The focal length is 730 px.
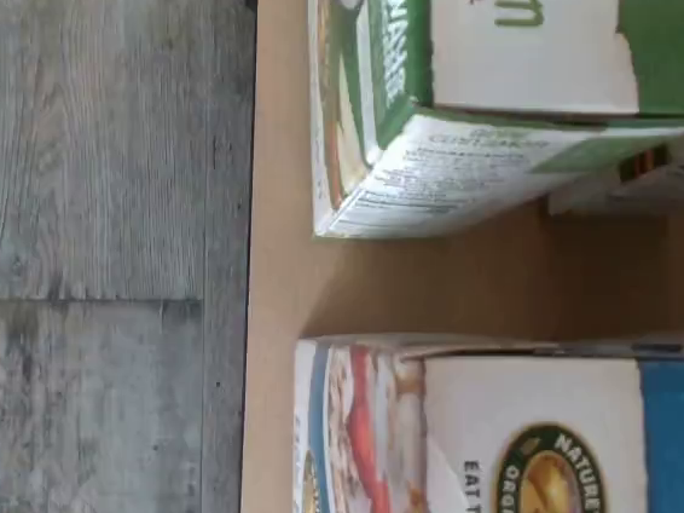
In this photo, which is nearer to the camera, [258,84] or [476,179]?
[476,179]

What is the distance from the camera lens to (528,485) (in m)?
0.132

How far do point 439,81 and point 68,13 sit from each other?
34.6cm

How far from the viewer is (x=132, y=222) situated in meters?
0.409

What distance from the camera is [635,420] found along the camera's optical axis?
137mm

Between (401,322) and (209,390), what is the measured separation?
0.129 m

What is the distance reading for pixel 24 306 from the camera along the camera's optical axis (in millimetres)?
398

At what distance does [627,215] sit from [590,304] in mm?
45

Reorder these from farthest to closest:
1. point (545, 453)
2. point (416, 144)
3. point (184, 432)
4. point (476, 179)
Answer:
point (184, 432)
point (476, 179)
point (416, 144)
point (545, 453)

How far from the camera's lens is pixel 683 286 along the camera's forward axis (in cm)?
35.1

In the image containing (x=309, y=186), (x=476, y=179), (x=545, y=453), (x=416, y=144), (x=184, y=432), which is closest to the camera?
(x=545, y=453)

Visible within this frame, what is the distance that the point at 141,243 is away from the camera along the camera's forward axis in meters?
0.408

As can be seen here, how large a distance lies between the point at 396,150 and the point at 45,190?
29.6 cm

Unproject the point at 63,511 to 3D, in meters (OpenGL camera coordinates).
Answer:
(-0.148, -0.135, -0.388)

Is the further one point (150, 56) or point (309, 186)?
point (150, 56)

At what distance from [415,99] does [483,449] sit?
0.066 m

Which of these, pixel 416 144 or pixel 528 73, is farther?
pixel 416 144

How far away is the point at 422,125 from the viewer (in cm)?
14.8

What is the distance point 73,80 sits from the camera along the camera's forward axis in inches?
16.33

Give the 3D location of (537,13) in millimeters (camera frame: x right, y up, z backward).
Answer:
(38, 47, -143)

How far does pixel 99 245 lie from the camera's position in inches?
15.97

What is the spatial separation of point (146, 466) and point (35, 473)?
0.058 metres

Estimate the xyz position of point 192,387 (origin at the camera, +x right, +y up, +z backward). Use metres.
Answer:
(-0.083, -0.073, -0.402)
